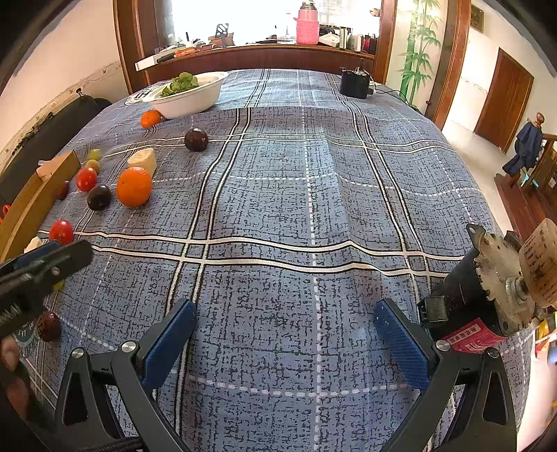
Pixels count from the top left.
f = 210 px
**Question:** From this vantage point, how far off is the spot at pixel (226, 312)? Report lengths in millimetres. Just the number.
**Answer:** 112

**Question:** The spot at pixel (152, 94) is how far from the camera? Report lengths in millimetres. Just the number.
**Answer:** 261

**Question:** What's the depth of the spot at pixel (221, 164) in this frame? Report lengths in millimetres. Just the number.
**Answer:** 193

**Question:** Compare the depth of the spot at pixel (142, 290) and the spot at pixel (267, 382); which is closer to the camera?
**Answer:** spot at pixel (267, 382)

